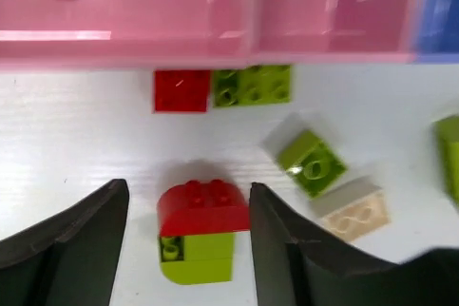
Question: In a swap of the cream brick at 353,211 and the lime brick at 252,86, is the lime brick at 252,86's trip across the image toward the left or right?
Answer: Right

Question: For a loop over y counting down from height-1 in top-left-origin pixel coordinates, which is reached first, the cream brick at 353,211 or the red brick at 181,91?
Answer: The cream brick

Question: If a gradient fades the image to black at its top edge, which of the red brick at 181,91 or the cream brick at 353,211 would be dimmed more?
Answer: The red brick

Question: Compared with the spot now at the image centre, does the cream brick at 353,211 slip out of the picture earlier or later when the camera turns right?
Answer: Later

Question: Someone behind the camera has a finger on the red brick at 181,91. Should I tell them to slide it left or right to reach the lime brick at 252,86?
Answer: Right

